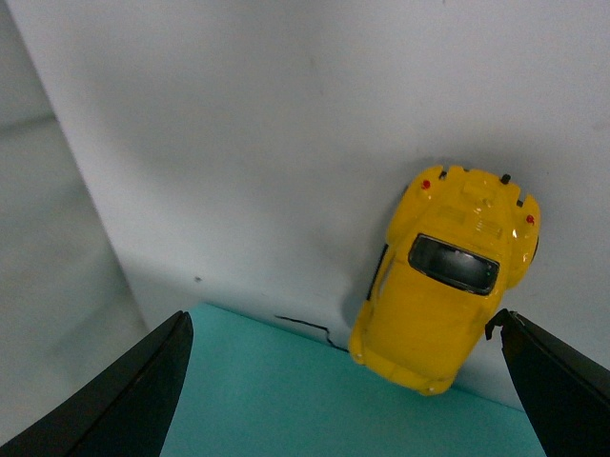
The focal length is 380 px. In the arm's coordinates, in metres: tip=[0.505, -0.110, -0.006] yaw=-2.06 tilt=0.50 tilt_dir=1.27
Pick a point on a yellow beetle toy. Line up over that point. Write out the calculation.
Yellow beetle toy: at (448, 281)
Spot straight below the gripper: (381, 245)
Error right in the picture ≈ 0.023 m
Error up in the picture ≈ 0.001 m
Picture right, in the arm's axes = (cos(yaw), sin(yaw)) = (cos(-2.06), sin(-2.06)) = (-0.470, -0.883)
Picture up, in the arm's axes = (-sin(yaw), cos(yaw)) = (0.883, -0.470)
Move = error right × picture right + error up × picture up = 0.023 × (-0.470, -0.883) + 0.001 × (0.883, -0.470) = (-0.010, -0.021) m
Goal = tip + move = (0.505, -0.110) + (-0.010, -0.021) = (0.495, -0.131) m
Distance to move = √((-0.010)² + (-0.021)²) = 0.023 m
Lined up before moving (within 0.02 m)? 0.023 ≥ 0.02, so no
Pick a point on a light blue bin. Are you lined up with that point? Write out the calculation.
Light blue bin: at (315, 400)
Spot straight below the gripper: (381, 245)
Error right in the picture ≈ -0.015 m
Error up in the picture ≈ -0.087 m
Picture right, in the arm's axes = (cos(yaw), sin(yaw)) = (cos(-2.06), sin(-2.06)) = (-0.470, -0.883)
Picture up, in the arm's axes = (-sin(yaw), cos(yaw)) = (0.883, -0.470)
Move = error right × picture right + error up × picture up = -0.015 × (-0.470, -0.883) + (-0.087) × (0.883, -0.470) = (-0.070, 0.054) m
Goal = tip + move = (0.505, -0.110) + (-0.070, 0.054) = (0.435, -0.056) m
Distance to move = √((-0.070)² + 0.054²) = 0.088 m
Lined up (within 0.02 m)? 0.088 ≥ 0.02, so no
